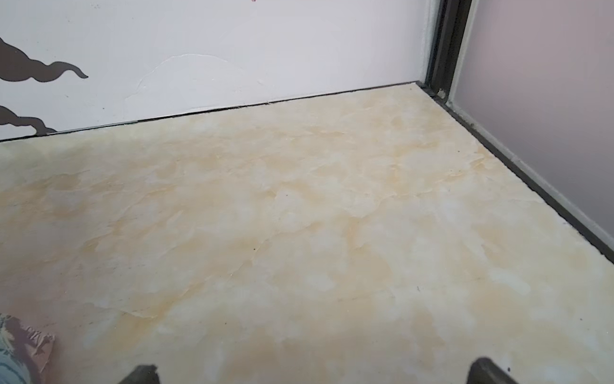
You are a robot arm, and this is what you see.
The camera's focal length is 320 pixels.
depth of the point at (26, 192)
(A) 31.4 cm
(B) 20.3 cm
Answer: A
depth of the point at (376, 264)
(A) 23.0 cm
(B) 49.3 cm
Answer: A
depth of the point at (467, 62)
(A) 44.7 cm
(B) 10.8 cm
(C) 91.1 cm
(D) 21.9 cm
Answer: A
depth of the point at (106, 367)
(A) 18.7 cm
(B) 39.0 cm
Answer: A
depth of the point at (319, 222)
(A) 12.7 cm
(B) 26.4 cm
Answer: B
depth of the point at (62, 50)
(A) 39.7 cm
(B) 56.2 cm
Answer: A
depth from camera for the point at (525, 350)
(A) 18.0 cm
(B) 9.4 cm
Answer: A
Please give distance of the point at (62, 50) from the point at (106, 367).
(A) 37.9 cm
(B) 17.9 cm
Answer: A
